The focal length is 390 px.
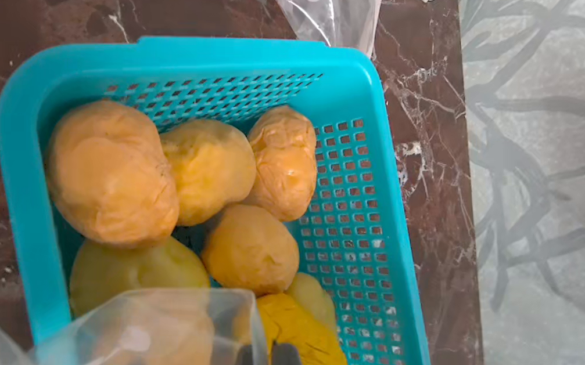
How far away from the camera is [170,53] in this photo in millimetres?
188

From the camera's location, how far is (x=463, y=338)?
0.628 meters

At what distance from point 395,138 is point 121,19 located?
0.374 metres

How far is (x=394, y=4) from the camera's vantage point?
21.56 inches

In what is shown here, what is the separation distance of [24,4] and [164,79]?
0.123 m

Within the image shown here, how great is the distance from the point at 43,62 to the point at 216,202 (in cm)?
13.8

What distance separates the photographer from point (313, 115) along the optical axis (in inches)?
13.46

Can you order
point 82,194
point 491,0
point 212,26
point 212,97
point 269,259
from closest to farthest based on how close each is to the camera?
point 82,194, point 212,97, point 269,259, point 212,26, point 491,0

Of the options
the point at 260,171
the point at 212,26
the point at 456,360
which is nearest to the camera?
the point at 260,171

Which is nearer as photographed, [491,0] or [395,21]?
[395,21]

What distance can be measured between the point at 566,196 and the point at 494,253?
5.66 inches

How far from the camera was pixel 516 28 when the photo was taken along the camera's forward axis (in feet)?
2.307

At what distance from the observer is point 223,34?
1.110 ft

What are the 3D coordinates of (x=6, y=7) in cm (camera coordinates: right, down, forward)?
(-17.8, -10.2, 22.3)

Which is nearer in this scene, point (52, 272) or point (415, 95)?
point (52, 272)

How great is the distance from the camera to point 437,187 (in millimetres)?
603

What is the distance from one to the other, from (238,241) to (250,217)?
1.9 cm

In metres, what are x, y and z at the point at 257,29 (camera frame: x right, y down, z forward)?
(-0.035, -0.140, 0.366)

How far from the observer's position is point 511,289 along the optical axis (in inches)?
27.85

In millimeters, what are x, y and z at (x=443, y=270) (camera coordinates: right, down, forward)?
(217, 116, 599)

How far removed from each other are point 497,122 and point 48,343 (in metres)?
0.755

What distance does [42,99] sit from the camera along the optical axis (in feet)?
0.485

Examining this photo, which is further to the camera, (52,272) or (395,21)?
(395,21)
